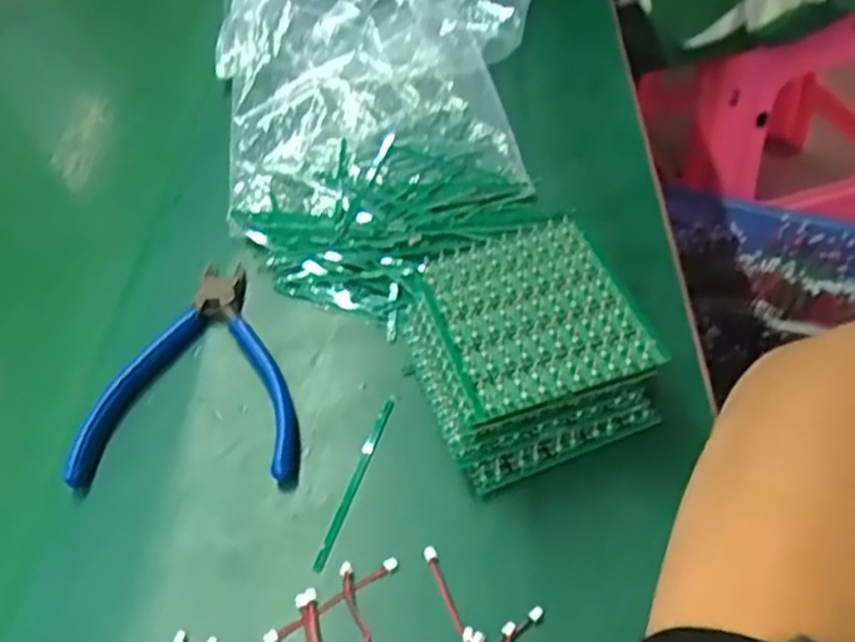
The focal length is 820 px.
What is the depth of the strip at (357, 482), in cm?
36.4
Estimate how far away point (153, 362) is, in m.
0.397
